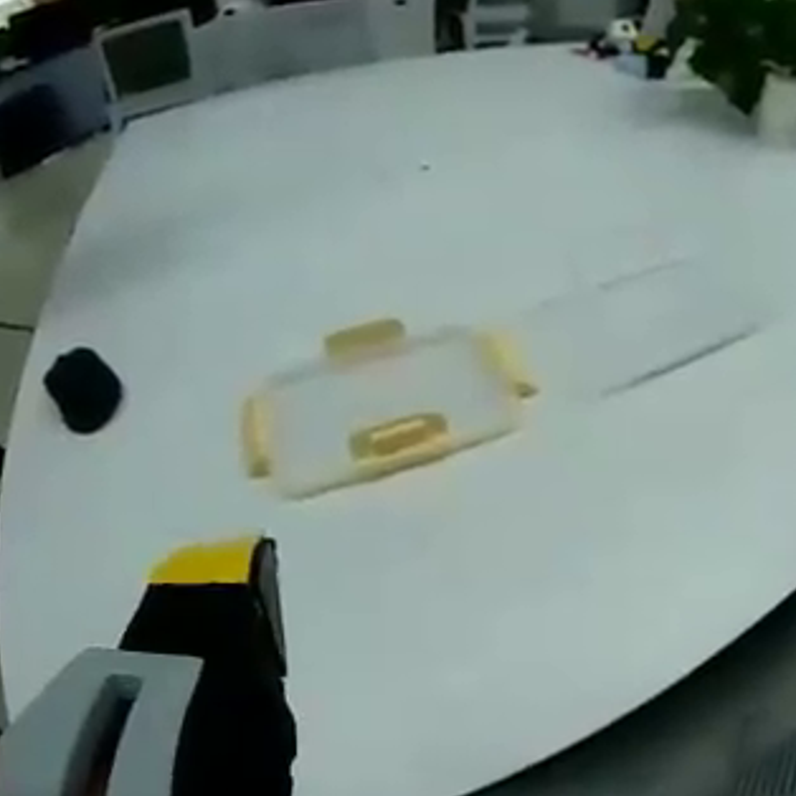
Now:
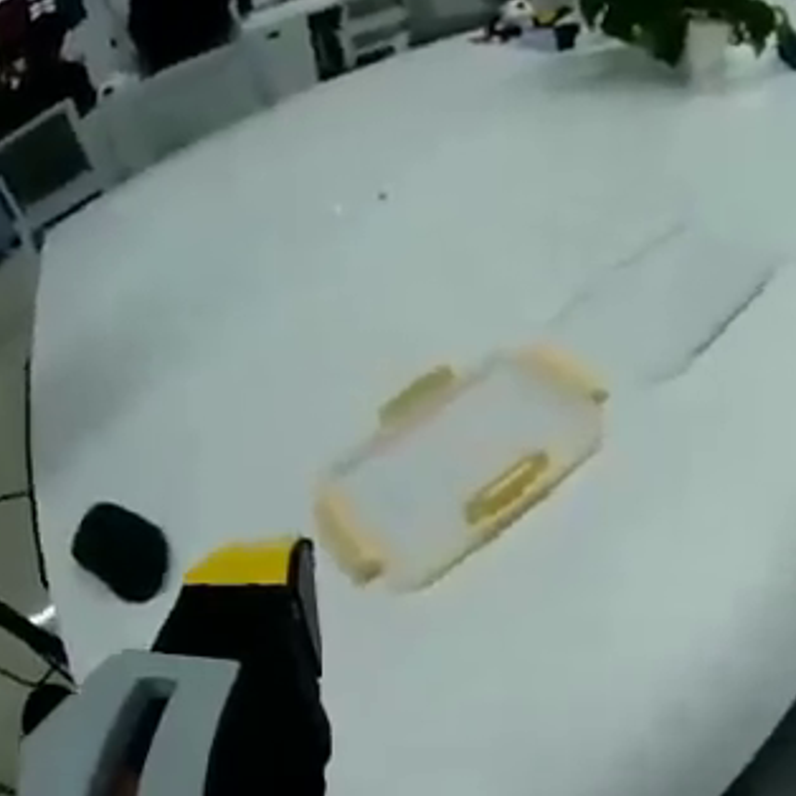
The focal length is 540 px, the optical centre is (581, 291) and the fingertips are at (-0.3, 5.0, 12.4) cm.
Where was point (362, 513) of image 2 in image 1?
[276, 423]
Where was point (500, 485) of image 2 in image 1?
[388, 432]
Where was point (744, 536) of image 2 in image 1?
[614, 555]
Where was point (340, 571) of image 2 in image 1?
[240, 465]
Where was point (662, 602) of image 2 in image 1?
[503, 588]
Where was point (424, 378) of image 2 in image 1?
[374, 324]
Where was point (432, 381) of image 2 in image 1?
[381, 329]
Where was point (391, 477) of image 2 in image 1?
[314, 400]
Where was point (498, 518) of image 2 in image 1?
[385, 462]
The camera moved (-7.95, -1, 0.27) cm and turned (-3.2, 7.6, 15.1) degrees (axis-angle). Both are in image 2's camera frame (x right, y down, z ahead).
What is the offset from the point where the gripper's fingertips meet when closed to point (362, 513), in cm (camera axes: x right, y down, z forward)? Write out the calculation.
In image 1: (276, 423)
Lens distortion: too large to triangulate
Depth ≈ 29.6 cm
Right of the camera ≈ -13.7 cm
Down from the camera ≈ 13.9 cm
Offset = (right, down, depth) - fingertips = (-13.7, 13.9, 29.6) - (-0.3, 5.0, 12.4) = (-13.4, 8.9, 17.2) cm
Would closing now pinch that exact spot? no
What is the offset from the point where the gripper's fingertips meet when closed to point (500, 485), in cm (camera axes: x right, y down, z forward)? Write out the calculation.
In image 1: (388, 432)
Lens distortion: noticeable, but triangulation still works here
With the camera's turn undone = (388, 432) rotated by (3.2, -7.6, -15.1) degrees = (350, 464)
Parallax in x = 350 - 500 = -150 px
Pixels from centre = 350 - 581 = -231 px
Depth = (focal length × move right - pixels from centre × move ahead) / parallax = (540 × (-7.95) - (-231) × 0.27) / (-150) = (-4293 - (-62.37)) / (-150) = -4230.63 / (-150) = 28.2 cm
Right of the camera ≈ -4.5 cm
Down from the camera ≈ 10.7 cm
Offset = (right, down, depth) - fingertips = (-4.5, 10.7, 28.2) - (-0.3, 5.0, 12.4) = (-4.2, 5.7, 15.8) cm
Would closing now pinch that exact spot? no
